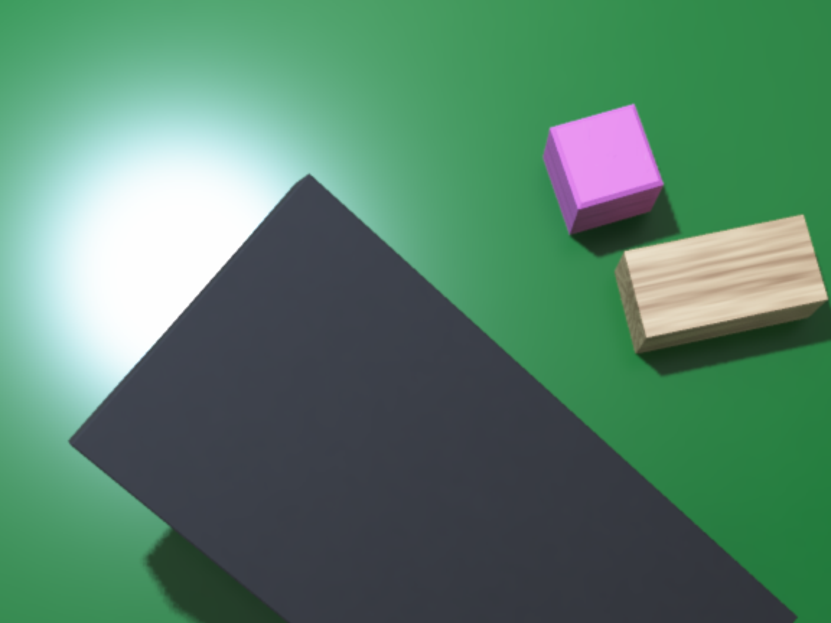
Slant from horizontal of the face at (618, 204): 89 degrees
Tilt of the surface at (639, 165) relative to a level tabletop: 0 degrees
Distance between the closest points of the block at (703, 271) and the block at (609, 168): 1.8 cm
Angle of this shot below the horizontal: 75 degrees
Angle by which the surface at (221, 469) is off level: 19 degrees
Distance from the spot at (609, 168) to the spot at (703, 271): 4.8 cm
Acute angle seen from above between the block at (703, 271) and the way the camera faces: 77 degrees
